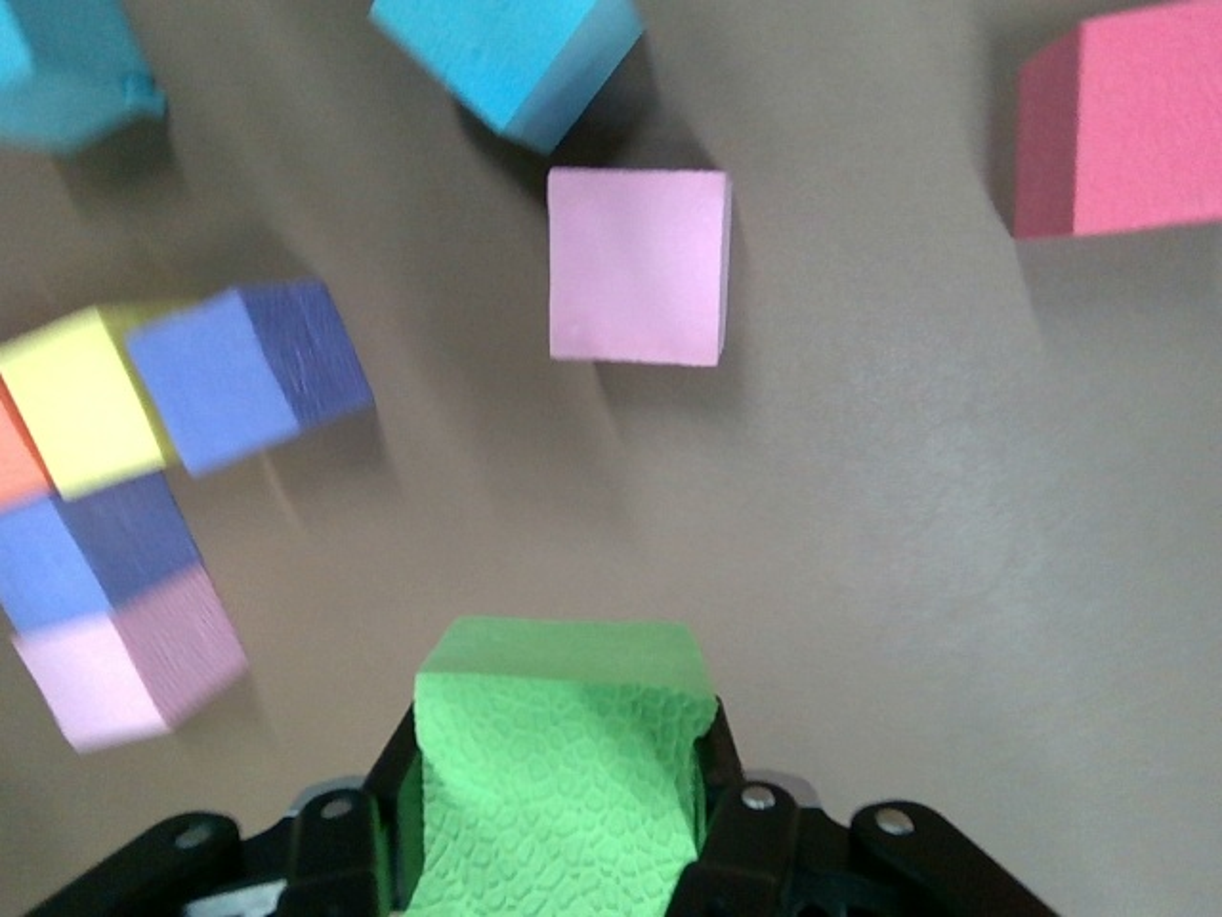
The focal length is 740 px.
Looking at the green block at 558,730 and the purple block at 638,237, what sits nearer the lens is the green block.
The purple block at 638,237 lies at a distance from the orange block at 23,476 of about 290 millimetres.
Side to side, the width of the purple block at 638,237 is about 60 millimetres.
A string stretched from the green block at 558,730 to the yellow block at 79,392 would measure 285 millimetres.
